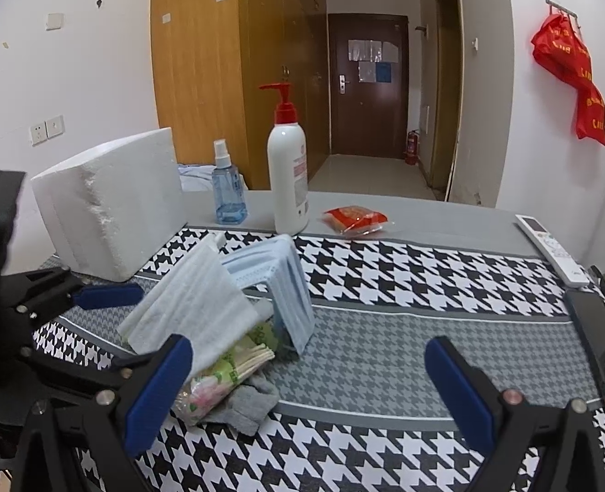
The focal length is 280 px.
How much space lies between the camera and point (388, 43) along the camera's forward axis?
2764 millimetres

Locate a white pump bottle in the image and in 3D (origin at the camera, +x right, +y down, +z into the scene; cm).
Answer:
(288, 174), at (-1.7, -8.7, 33.2)

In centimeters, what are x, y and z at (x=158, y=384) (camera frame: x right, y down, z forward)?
(-4.8, 4.6, 7.6)

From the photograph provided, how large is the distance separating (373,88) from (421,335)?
12.198ft

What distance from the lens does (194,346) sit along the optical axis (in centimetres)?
15.8

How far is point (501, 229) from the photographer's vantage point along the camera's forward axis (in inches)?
14.69

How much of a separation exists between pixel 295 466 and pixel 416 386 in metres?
0.105

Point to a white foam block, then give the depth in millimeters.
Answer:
(111, 206), 269 millimeters

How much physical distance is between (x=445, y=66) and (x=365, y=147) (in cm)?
176.0

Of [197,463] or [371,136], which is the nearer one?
[197,463]

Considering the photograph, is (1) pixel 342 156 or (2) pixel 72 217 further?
(1) pixel 342 156

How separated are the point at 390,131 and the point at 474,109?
2.204m

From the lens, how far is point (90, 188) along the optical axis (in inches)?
9.29

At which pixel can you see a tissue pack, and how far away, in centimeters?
[221, 375], 15.6 centimeters

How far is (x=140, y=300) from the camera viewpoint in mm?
193

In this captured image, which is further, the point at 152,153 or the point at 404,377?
the point at 152,153

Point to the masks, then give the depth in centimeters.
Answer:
(280, 284), 17.4 centimeters

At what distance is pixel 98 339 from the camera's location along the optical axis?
0.735 feet

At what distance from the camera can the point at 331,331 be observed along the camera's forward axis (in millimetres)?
235

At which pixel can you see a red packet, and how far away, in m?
(354,218), 0.362 m

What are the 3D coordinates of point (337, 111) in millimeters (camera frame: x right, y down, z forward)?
(467, -1813, 3441)

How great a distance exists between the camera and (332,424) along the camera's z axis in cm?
16.1

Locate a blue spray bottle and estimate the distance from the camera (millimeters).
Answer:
(228,192), 400 millimeters
